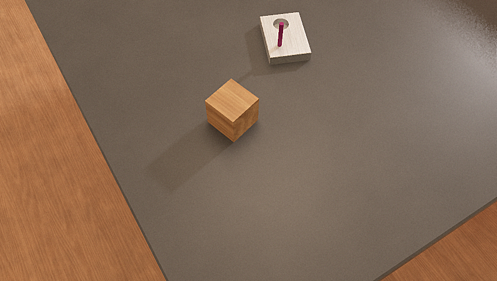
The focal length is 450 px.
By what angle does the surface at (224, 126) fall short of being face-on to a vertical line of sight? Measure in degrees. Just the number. 90
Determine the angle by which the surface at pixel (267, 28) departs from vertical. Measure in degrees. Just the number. 90
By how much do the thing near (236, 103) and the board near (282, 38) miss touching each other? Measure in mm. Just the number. 63
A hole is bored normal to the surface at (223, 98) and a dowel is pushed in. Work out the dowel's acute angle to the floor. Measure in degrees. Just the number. 90
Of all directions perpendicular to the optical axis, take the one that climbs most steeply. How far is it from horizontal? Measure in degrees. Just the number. 31
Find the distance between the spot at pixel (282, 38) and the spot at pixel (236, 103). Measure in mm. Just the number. 108
